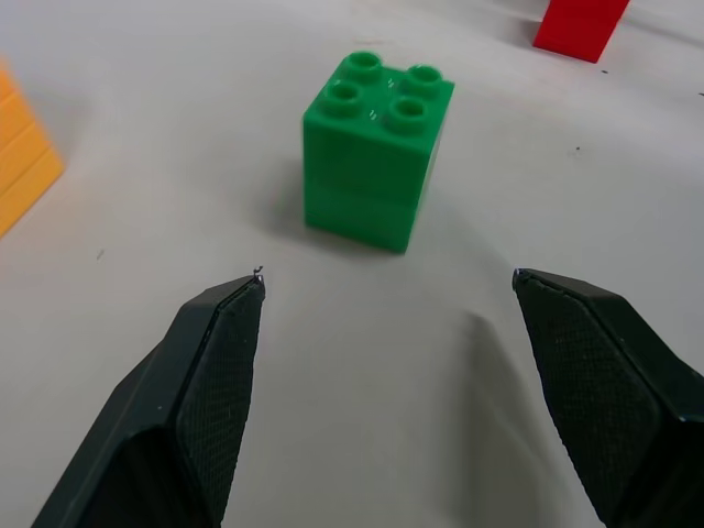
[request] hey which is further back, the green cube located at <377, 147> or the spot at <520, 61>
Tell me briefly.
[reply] the spot at <520, 61>
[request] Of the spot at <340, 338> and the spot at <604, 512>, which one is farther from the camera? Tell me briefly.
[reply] That's the spot at <340, 338>.
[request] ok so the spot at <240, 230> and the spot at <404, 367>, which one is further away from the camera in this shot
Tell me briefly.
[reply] The spot at <240, 230> is deeper.
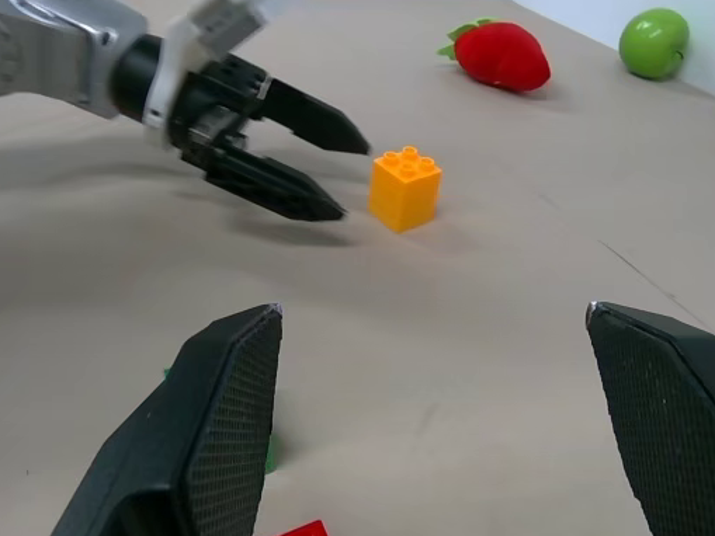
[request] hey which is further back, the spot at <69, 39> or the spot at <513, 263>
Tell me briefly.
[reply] the spot at <513, 263>
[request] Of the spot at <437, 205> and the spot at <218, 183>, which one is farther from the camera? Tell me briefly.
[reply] That's the spot at <437, 205>.
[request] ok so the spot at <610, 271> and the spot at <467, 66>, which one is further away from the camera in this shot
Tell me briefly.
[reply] The spot at <467, 66> is deeper.
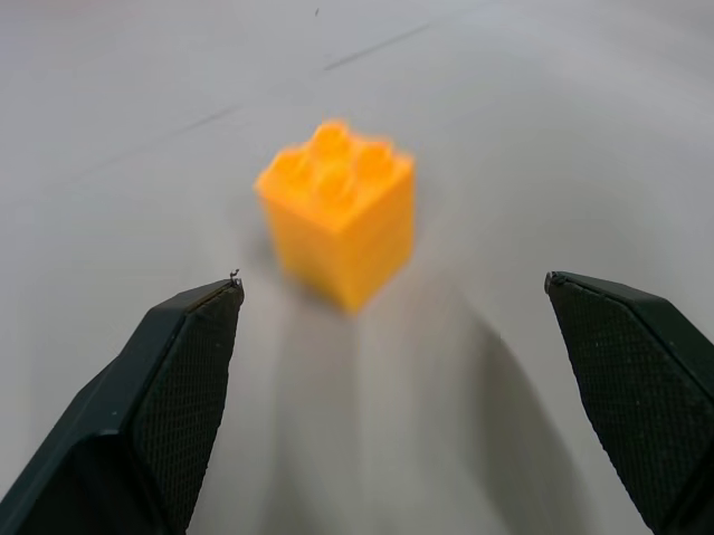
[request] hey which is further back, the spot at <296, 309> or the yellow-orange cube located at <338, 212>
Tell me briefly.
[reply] the spot at <296, 309>
